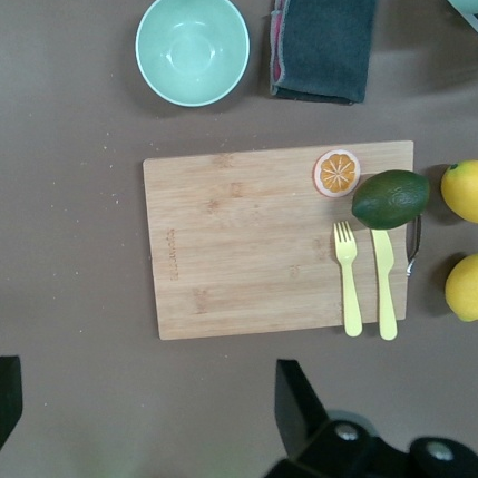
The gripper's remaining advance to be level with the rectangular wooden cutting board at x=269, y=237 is 37.9 centimetres.
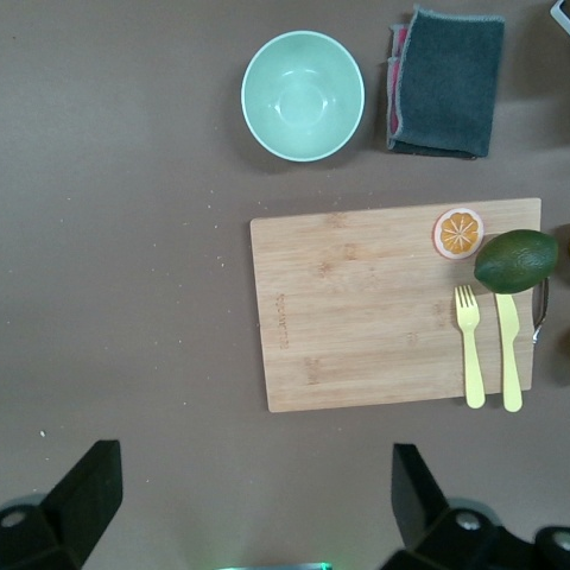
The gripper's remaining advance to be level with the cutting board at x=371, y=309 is 37.9 centimetres.
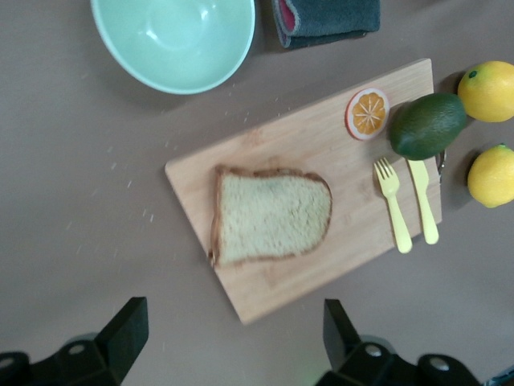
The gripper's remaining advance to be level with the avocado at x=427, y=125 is 17.3 centimetres.
